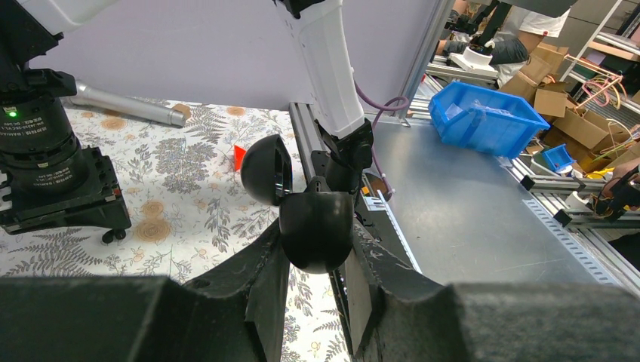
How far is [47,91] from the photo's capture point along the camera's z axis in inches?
10.40

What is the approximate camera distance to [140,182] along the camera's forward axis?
0.501 m

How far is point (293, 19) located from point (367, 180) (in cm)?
36.3

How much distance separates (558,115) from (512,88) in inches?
17.26

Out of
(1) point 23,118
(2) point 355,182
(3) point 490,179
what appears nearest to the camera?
(1) point 23,118

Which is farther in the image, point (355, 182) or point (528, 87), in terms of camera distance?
point (528, 87)

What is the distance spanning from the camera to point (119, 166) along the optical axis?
51.5 cm

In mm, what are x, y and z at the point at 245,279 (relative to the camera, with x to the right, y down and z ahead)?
(-18, 23, 77)

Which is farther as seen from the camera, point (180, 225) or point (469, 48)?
point (469, 48)

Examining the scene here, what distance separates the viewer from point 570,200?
0.709 m

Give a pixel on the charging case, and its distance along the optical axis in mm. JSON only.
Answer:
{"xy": [315, 230], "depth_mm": 94}

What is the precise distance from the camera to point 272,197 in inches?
3.98

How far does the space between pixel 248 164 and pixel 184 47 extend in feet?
2.242

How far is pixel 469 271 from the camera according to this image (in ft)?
1.652

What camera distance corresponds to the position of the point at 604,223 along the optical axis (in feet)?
2.243

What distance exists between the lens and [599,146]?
2735 millimetres

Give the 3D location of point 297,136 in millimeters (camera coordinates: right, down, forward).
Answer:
(-52, -103, 705)

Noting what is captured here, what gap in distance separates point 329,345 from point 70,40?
0.716m
